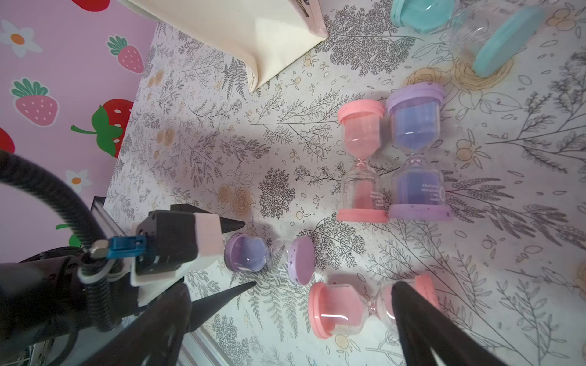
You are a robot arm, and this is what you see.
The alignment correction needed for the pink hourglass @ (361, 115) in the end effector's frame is 6 cm right and 5 cm up.
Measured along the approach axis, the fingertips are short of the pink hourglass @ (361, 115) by 13 cm.
